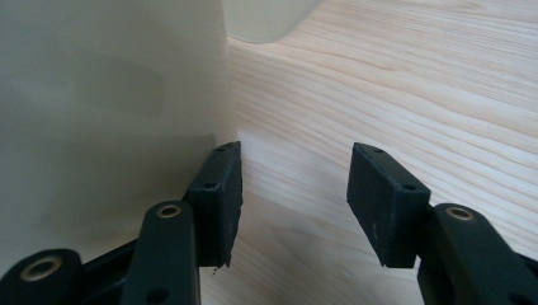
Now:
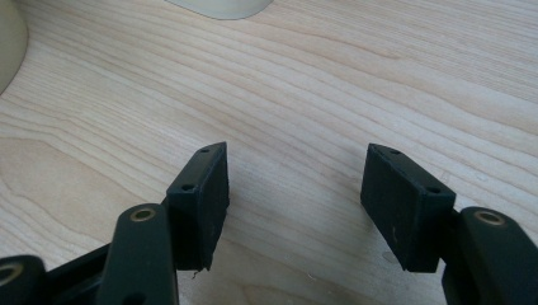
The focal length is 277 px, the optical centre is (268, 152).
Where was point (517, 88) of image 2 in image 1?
[489, 91]
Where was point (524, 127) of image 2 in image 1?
[493, 120]
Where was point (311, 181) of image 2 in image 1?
[324, 159]
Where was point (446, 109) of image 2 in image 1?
[430, 107]
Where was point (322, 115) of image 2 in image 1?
[333, 112]
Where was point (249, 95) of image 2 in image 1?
[276, 99]
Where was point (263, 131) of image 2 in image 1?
[287, 124]
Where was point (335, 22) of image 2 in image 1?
[343, 43]
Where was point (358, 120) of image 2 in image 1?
[360, 115]
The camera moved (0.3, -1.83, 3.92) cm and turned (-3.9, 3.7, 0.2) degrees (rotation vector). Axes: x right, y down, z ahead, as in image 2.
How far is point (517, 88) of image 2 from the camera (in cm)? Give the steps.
Same point in image 1: (489, 91)
Lens distortion: small
Corrected for the turn = (489, 91) rotated by (3.9, -3.7, -0.2) degrees = (464, 74)
Shift in x = 464 - 517 = -53 px
Pixels from centre = 464 - 268 = 196 px
Depth = (focal length * move right - pixels from centre * move ahead) / shift = (277 * 0.3 - 196 * 3.92) / (-53) = (83.1 - 768.32) / (-53) = -685.22 / (-53) = 12.9 cm
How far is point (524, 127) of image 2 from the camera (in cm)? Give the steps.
Same point in image 1: (493, 120)
Lens distortion: small
Corrected for the turn = (493, 120) rotated by (3.9, -3.7, -0.2) degrees = (467, 102)
Shift in x = 467 - 524 = -57 px
Pixels from centre = 467 - 268 = 199 px
Depth = (focal length * move right - pixels from centre * move ahead) / shift = (277 * 0.3 - 199 * 3.92) / (-57) = (83.1 - 780.08) / (-57) = -696.98 / (-57) = 12.2 cm
